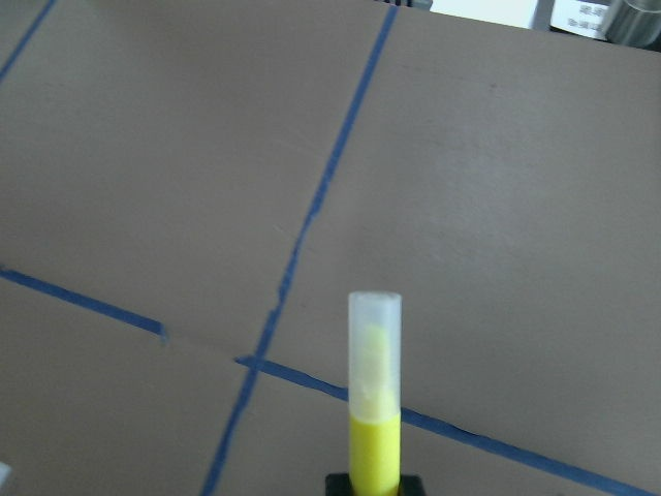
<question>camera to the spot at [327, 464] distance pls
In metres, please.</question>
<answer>0.361</answer>
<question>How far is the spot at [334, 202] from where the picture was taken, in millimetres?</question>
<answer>441</answer>
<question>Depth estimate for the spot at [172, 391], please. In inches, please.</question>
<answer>15.5</answer>
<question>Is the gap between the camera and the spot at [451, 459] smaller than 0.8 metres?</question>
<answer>yes</answer>
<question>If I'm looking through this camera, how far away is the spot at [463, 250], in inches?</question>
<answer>16.2</answer>
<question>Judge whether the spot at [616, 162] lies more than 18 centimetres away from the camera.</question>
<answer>yes</answer>
